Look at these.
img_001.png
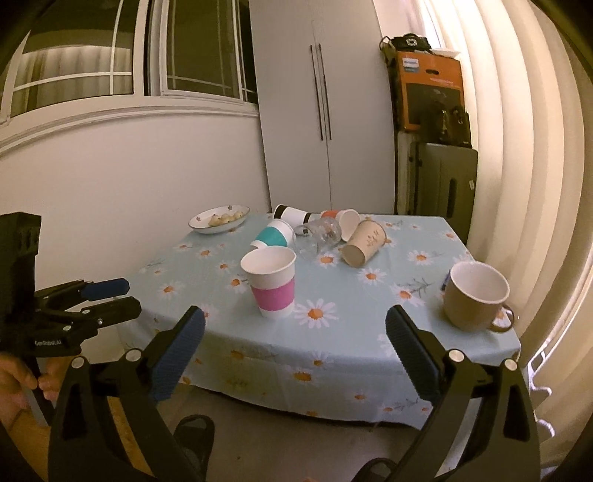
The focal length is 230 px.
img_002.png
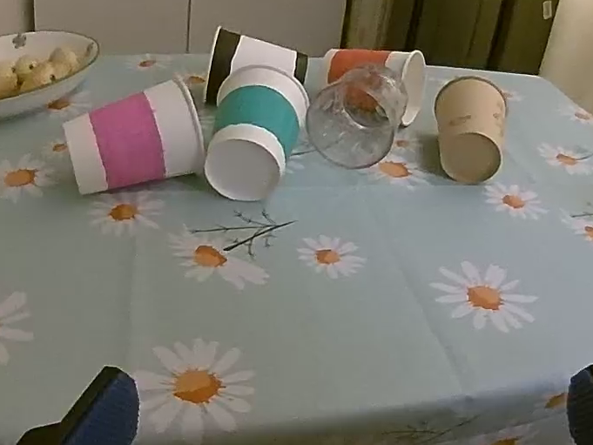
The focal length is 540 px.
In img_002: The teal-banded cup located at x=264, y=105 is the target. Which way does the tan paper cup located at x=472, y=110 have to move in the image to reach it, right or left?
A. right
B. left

B

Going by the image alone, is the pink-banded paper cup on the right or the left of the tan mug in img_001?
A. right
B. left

B

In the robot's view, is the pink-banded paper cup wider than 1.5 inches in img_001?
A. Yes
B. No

A

